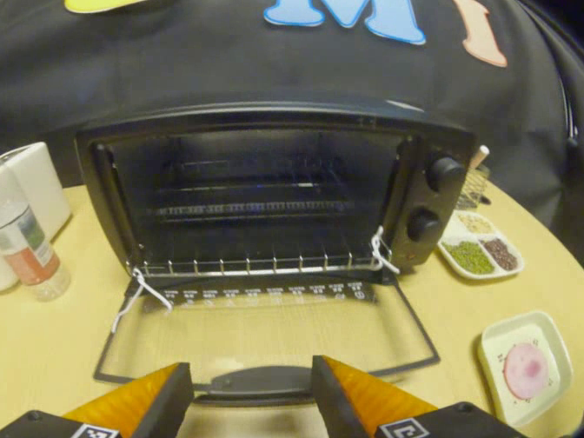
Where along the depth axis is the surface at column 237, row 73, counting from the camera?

It's 441 millimeters away.

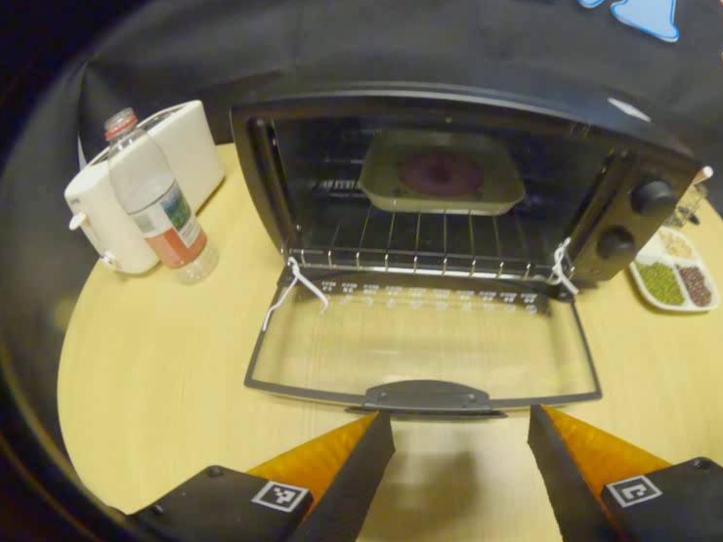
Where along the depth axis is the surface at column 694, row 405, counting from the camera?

It's 142 millimeters away.

